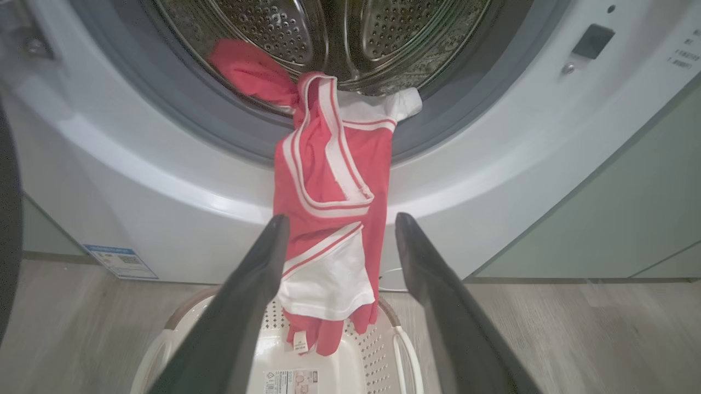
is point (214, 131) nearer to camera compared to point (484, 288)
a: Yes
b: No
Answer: a: Yes
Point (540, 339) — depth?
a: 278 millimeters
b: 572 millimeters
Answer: b: 572 millimeters
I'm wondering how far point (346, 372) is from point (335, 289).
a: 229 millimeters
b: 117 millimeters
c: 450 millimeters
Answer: a: 229 millimeters
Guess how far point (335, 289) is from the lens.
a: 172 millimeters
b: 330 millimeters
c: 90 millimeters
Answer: b: 330 millimeters
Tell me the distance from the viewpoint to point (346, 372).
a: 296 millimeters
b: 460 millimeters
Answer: b: 460 millimeters
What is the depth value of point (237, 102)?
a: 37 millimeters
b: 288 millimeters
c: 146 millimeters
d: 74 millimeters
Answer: b: 288 millimeters
